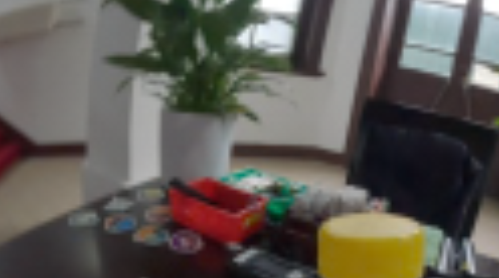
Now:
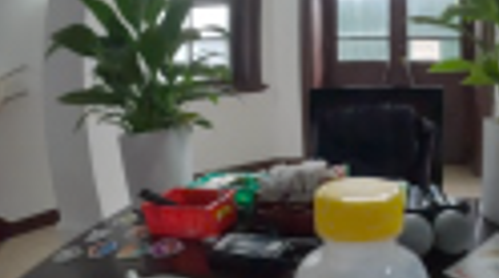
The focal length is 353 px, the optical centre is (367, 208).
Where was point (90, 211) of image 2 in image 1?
[118, 167]
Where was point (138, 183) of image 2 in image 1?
[171, 164]
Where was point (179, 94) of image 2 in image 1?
[231, 79]
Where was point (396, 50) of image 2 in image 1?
[459, 69]
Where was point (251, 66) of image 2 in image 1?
[312, 50]
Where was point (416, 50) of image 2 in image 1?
[478, 74]
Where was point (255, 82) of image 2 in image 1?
[313, 67]
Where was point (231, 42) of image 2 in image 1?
[298, 21]
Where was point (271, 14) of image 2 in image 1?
[344, 4]
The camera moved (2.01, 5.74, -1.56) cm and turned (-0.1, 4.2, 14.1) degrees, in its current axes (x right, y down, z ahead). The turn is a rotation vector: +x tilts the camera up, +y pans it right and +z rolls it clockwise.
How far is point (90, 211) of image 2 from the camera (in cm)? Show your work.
Match in image 1: (118, 167)
Lens distortion: too large to triangulate
Depth by eye ≈ 109.7 cm
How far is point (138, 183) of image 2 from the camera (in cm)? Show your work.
Match in image 1: (171, 164)
Lens distortion: too large to triangulate
Depth by eye ≈ 58.8 cm
